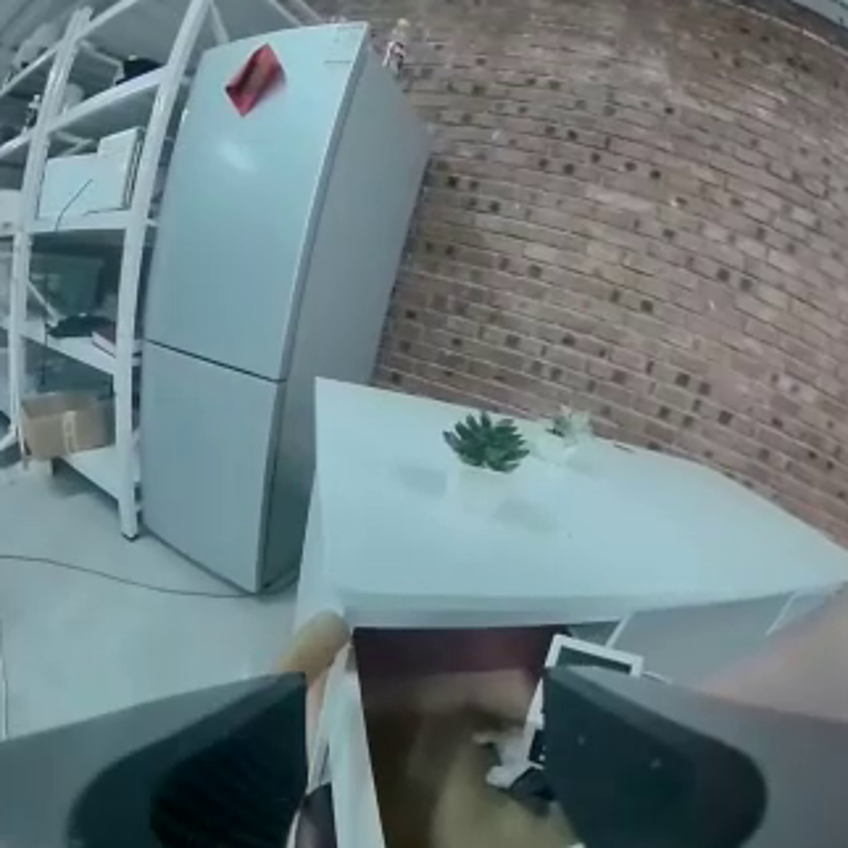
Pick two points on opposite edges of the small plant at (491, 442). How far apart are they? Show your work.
True size ≈ 7.2 cm
Endpoints: (447, 429), (528, 454)
Size in the image = √((528 - 447)² + (454 - 429)²) = 85 px
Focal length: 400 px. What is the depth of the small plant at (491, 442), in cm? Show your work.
Distance = focal length × true size / size in the image = 400 × 7.2 / 85 = 33.9 cm
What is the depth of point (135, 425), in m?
1.124
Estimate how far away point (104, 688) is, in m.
0.703
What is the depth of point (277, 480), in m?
1.002
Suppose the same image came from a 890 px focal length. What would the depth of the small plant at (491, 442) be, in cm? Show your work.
Distance = focal length × true size / size in the image = 890 × 7.2 / 85 = 75.4 cm
